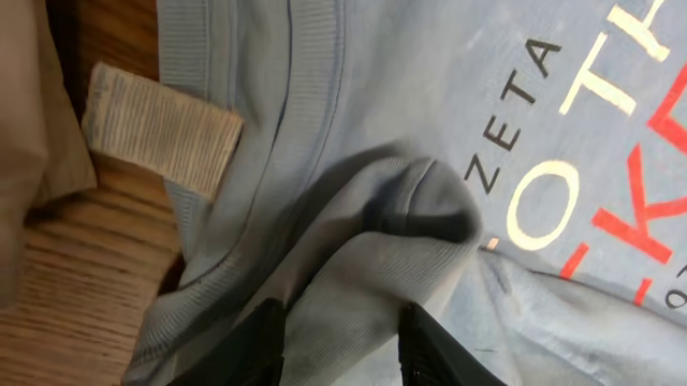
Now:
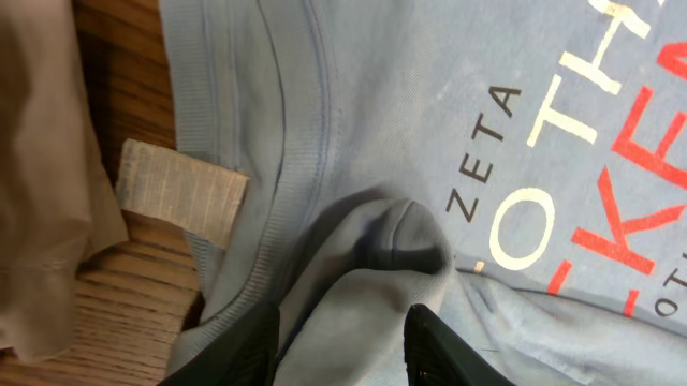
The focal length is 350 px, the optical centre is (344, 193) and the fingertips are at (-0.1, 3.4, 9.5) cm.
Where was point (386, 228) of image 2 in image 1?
[403, 190]
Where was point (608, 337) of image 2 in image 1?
[616, 326]
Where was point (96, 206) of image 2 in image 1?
[54, 138]
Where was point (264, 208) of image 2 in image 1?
[261, 158]
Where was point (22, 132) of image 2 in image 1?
out of view
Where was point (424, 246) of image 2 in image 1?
[448, 210]
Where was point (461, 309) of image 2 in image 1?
[474, 288]
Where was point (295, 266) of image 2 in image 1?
[294, 227]
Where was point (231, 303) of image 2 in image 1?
[217, 266]
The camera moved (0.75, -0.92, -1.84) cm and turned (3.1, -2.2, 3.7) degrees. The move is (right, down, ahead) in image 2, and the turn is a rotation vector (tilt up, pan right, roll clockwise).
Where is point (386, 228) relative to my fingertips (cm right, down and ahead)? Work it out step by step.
Match in image 1: (403, 190)
Lens distortion: small
Without the rotation = (403, 190) rotated by (-3.1, 2.2, -3.7) degrees = (417, 205)
Disparity in x = 417 - 386 = 31 px
Pixels from centre = 417 - 344 = 73 px
Depth = (focal length · move right - pixels from centre · move ahead) / disparity = (350 · 0.75 - 73 · (-1.84)) / 31 = (262.5 - (-134.32)) / 31 = 396.82 / 31 = 12.8 cm
Right of the camera = (x - centre x) · depth / focal length = (386 - 344) · 12.8 / 350 = 1.5 cm
Down from the camera = (y - centre y) · depth / focal length = (228 - 193) · 12.8 / 350 = 1.3 cm
Offset = (right, down, depth) - fingertips = (1.5, 1.3, 12.8) - (-0.1, 3.4, 9.5) = (1.6, -2.1, 3.3) cm
Between the fingers? no
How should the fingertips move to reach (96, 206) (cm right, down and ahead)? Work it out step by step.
Match in image 1: (54, 138)
Lens distortion: small
Without the rotation = (54, 138) rotated by (-3.1, 2.2, -3.7) degrees = (75, 176)
Disparity in y = 176 - 206 = -30 px
Pixels from centre = 176 - 193 = -17 px
Depth = (focal length · move down - pixels from centre · move ahead) / disparity = (350 · (-0.92) - (-17) · (-1.84)) / (-30) = (-322 - 31.28) / (-30) = -353.28 / (-30) = 11.8 cm
Right of the camera = (x - centre x) · depth / focal length = (96 - 344) · 11.8 / 350 = -8.4 cm
Down from the camera = (y - centre y) · depth / focal length = (206 - 193) · 11.8 / 350 = 0.4 cm
Offset = (right, down, depth) - fingertips = (-8.4, 0.4, 11.8) - (-0.1, 3.4, 9.5) = (-8.3, -3.0, 2.3) cm
Between the fingers? no
